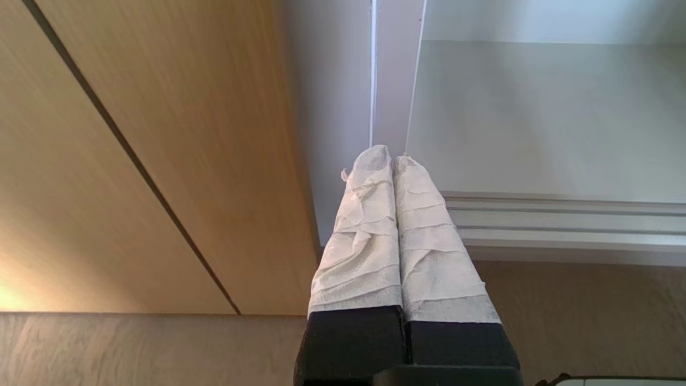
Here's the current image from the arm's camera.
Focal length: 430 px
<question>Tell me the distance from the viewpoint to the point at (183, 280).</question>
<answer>61 centimetres</answer>
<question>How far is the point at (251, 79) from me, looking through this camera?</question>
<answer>32 centimetres</answer>
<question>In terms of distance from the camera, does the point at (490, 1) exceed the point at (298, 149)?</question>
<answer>yes</answer>
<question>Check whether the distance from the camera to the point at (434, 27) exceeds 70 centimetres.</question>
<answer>yes</answer>
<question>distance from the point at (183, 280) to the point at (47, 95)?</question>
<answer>35 centimetres</answer>
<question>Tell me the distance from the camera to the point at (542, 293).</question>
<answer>82 centimetres</answer>
